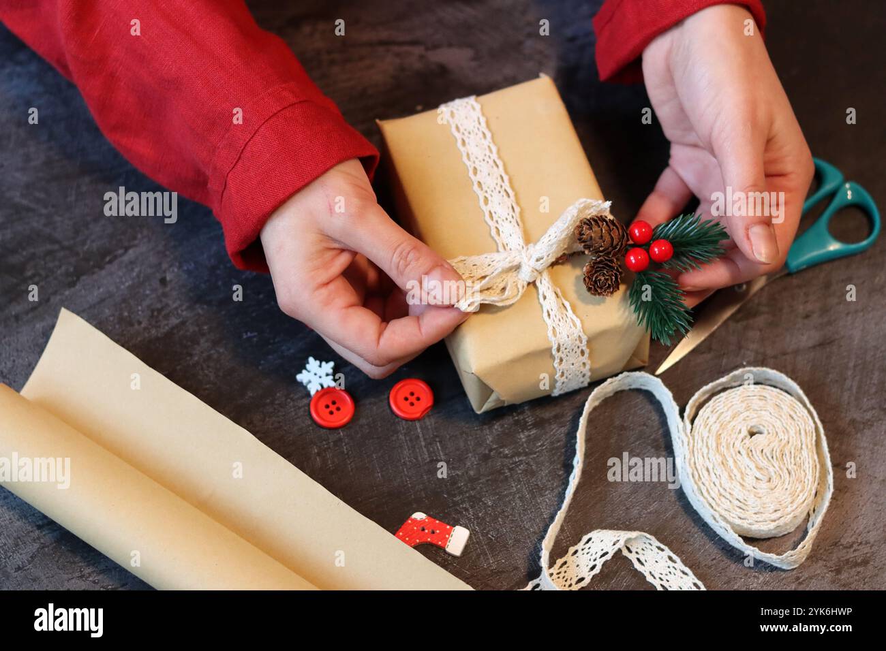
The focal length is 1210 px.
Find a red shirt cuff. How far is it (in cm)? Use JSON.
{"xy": [277, 164], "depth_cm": 54.1}
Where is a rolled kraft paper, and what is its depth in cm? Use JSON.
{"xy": [216, 466], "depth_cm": 57.8}
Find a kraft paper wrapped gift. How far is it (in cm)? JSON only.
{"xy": [463, 230], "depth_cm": 57.2}
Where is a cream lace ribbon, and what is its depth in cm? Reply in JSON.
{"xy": [717, 474], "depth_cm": 57.5}
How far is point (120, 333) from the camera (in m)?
0.610
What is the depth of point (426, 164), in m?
0.583
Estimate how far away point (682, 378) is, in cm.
60.7
